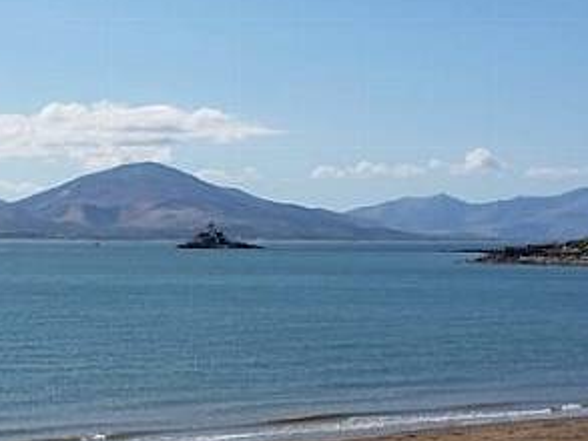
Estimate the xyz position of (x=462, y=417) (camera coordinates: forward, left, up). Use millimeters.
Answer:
(32535, -4013, -4756)

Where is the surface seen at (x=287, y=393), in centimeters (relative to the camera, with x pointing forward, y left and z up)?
(3663, 17, -475)

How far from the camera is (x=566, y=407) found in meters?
35.2

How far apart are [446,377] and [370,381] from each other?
9.64 ft

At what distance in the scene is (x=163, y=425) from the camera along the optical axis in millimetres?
30411

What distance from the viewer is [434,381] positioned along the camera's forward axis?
1593 inches

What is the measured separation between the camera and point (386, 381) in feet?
132

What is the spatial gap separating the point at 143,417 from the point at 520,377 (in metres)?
15.1

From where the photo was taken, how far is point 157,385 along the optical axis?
37.8 metres

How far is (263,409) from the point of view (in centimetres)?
3339

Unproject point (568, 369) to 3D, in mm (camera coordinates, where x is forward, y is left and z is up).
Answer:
(45123, -8990, -4958)

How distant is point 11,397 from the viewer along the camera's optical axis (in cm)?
3423

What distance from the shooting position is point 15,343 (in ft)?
162

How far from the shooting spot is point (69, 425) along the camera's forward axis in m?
29.8
